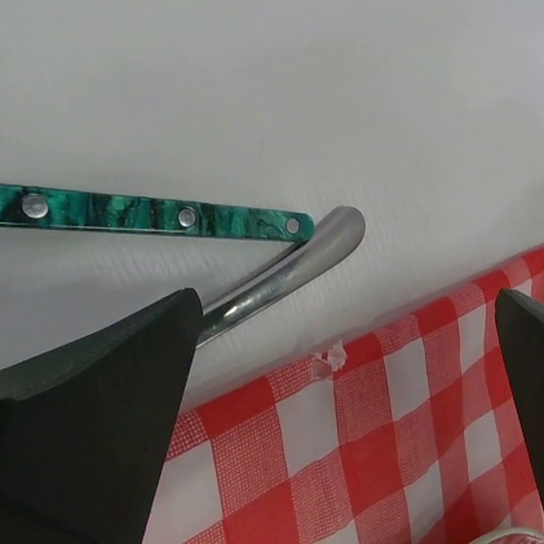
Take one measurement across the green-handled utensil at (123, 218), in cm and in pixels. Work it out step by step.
Real span: about 1.2 cm
Edges: (122, 232), (125, 196)
Span in pixels = sqrt((125 - 122)^2 + (232 - 196)^2) = 36 px
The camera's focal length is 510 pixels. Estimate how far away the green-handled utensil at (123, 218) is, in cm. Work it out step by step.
Depth = focal length * real span / span in pixels = 510 * 1.2 / 36 = 17.0 cm
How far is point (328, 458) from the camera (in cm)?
21.1
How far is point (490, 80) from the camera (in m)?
0.325
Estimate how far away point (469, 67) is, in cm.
31.2
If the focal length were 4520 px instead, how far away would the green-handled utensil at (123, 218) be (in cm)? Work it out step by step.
Depth = focal length * real span / span in pixels = 4520 * 1.2 / 36 = 150.7 cm
